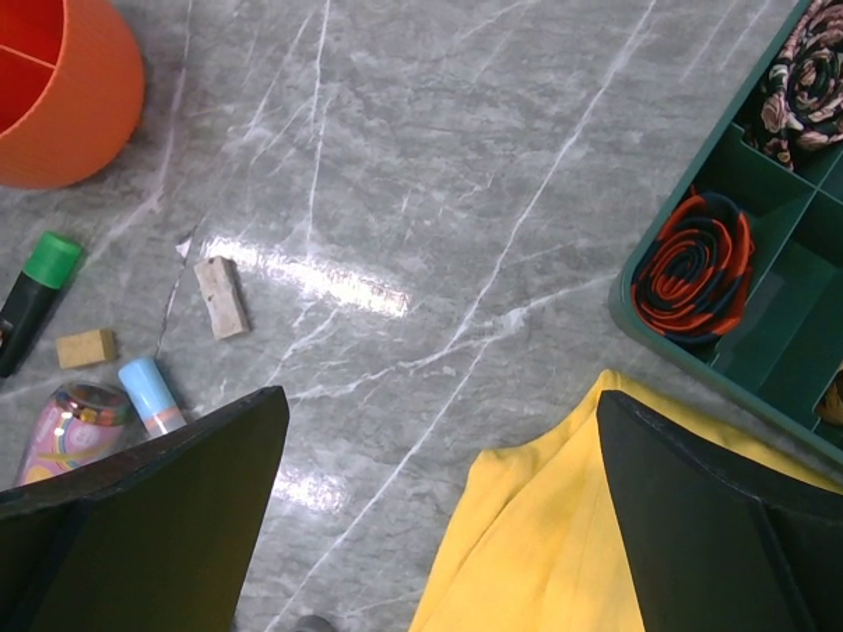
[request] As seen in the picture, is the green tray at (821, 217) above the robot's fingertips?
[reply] yes
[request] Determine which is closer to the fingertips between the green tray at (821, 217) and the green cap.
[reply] green tray
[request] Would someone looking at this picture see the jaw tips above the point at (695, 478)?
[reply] yes
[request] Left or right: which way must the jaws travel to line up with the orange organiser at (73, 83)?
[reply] left
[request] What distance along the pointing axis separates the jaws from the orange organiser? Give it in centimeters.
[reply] 21.6
